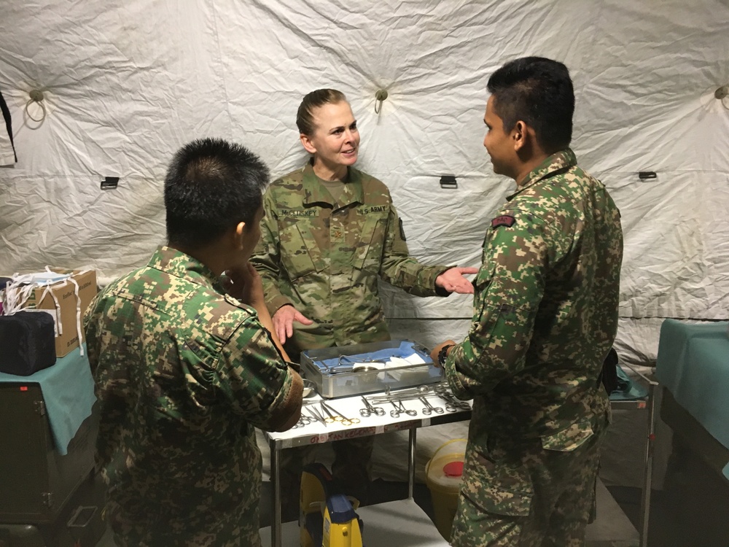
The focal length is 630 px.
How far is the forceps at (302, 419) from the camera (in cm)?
164.7
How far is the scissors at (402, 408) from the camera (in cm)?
172.0
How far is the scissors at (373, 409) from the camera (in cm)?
171.8
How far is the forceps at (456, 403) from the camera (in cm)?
176.7
